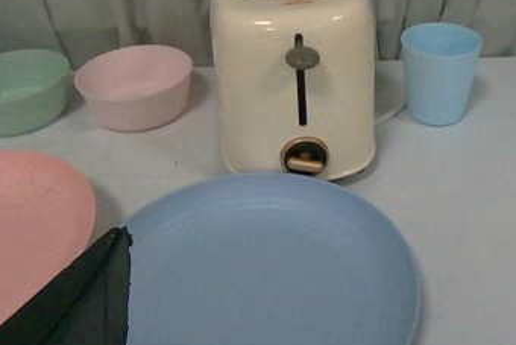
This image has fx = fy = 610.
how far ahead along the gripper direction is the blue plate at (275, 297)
0.212 m
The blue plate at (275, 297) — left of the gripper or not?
yep
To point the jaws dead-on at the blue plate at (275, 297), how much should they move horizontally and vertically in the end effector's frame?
0.028 m left, 0.255 m down
